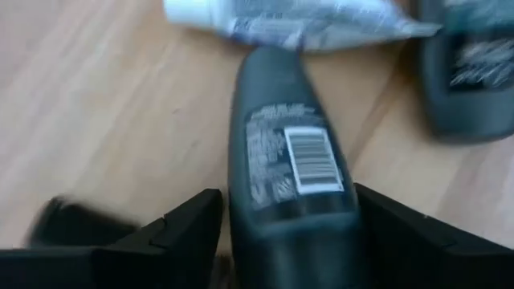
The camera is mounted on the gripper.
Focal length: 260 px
the dark grey tube at pixel column 289, row 160 from gripper fingertips (centimetres):
4.2
